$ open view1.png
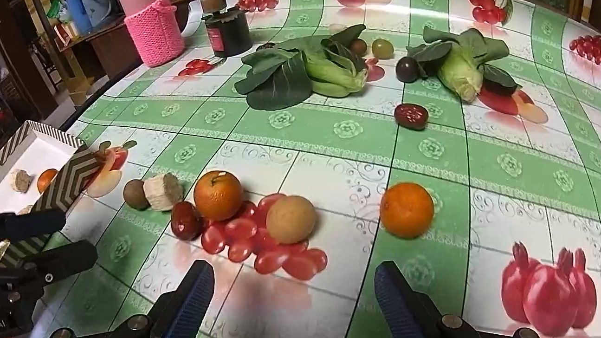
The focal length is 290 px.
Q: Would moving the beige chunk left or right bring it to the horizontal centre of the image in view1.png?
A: Right
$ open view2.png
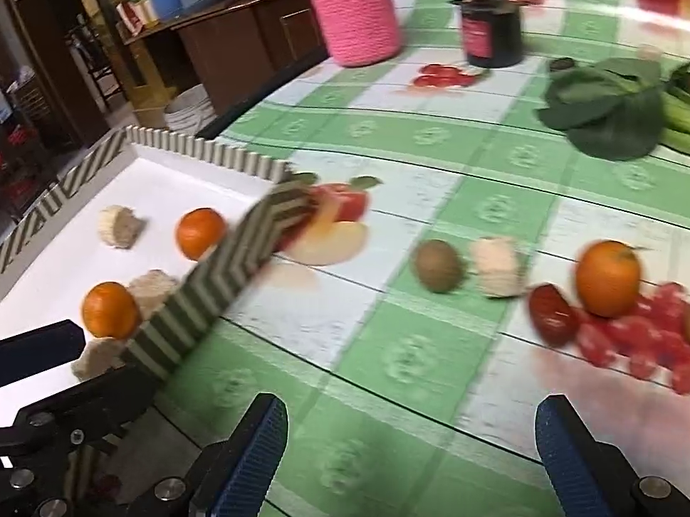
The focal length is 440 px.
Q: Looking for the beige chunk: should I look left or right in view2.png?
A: Right
